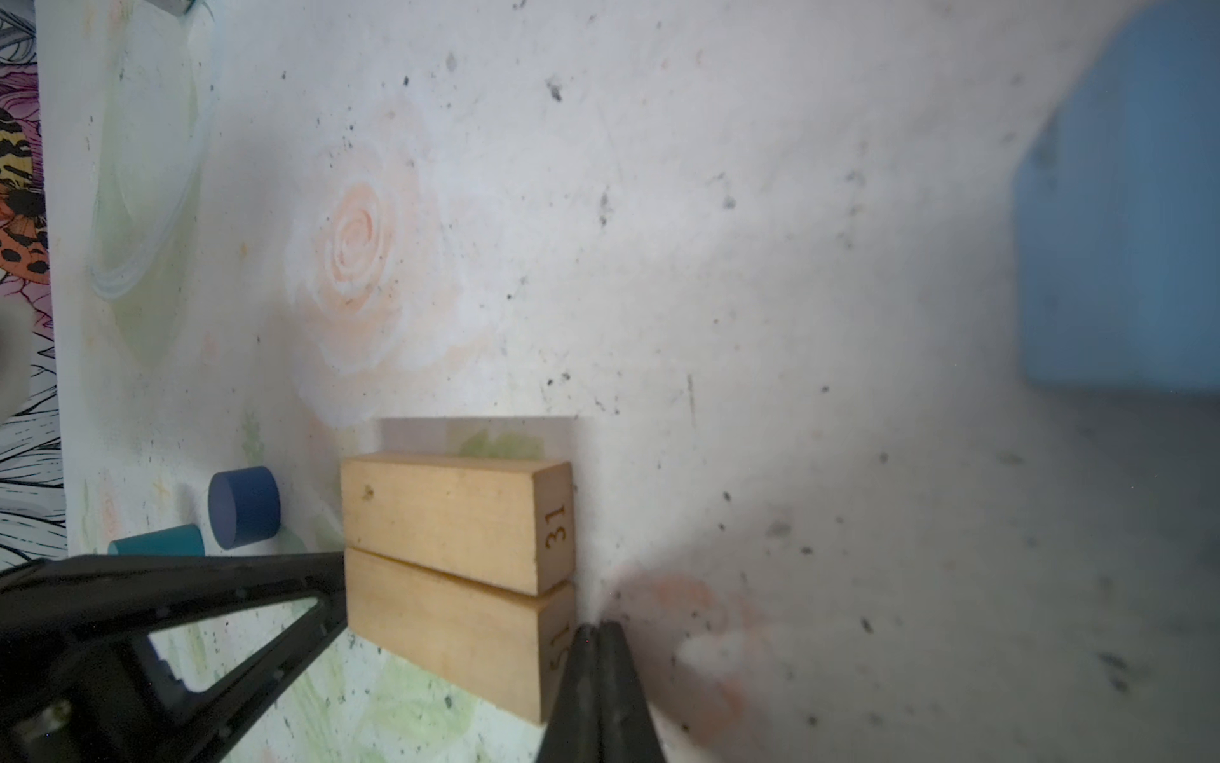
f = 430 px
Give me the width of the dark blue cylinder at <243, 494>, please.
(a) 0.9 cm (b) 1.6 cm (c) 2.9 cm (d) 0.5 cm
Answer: (c) 2.9 cm
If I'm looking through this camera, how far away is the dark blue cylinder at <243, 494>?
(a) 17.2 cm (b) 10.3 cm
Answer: (a) 17.2 cm
